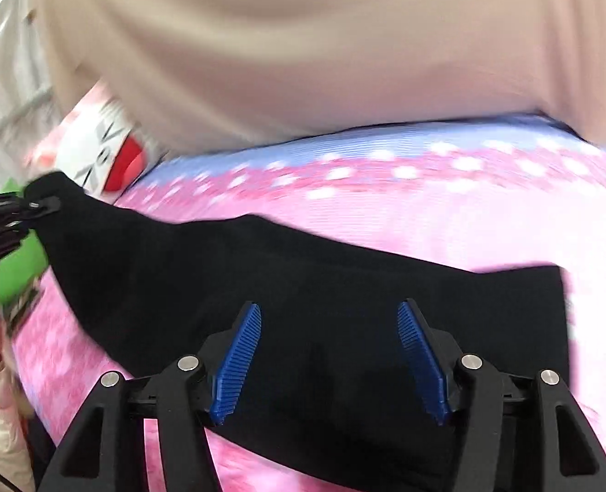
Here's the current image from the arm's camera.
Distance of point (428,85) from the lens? 35.8 centimetres
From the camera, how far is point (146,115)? 61.8 centimetres
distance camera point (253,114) 52.8 centimetres
